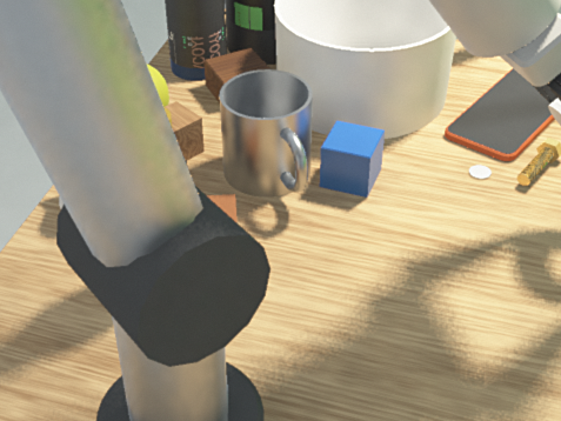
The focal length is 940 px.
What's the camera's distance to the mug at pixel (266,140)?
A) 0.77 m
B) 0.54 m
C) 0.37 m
A)
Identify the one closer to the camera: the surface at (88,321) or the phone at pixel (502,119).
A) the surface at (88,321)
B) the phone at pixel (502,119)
A)
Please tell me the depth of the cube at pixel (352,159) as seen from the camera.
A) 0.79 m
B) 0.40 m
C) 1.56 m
A)
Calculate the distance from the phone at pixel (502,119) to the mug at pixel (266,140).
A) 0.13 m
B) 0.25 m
B)
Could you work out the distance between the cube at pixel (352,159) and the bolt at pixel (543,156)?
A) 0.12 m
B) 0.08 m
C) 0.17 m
C)
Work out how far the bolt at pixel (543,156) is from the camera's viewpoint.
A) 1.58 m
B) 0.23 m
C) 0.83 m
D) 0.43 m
C)
